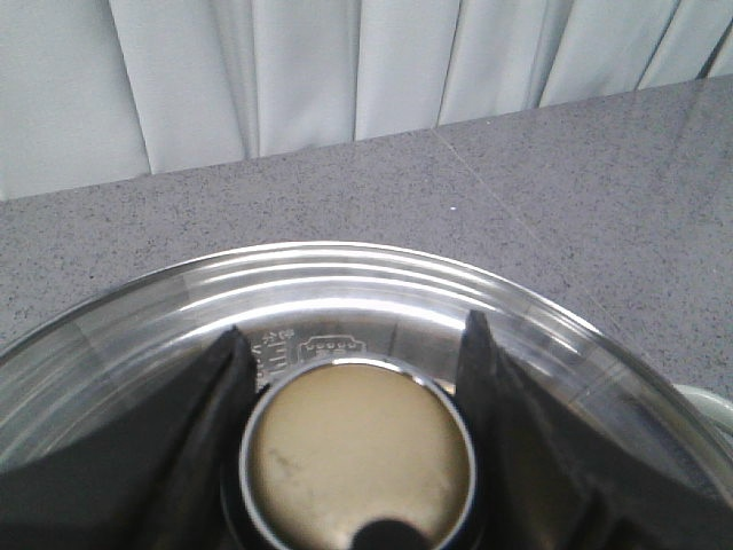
**Question:** How far is the spot at pixel (641,243) away from the round cream knob at (357,460) (centimetres)? No need to be exact. Leave out the unit.
**Answer:** 43

**Question:** Can you tell me whether the round cream knob at (357,460) or the spot at pixel (58,124) is closer to the camera?
**Answer:** round cream knob at (357,460)

**Question:** how far away is the spot at pixel (127,81) from the spot at pixel (58,124)
(in centimetres) No need to be exact. Leave out the unit.
**Answer:** 6

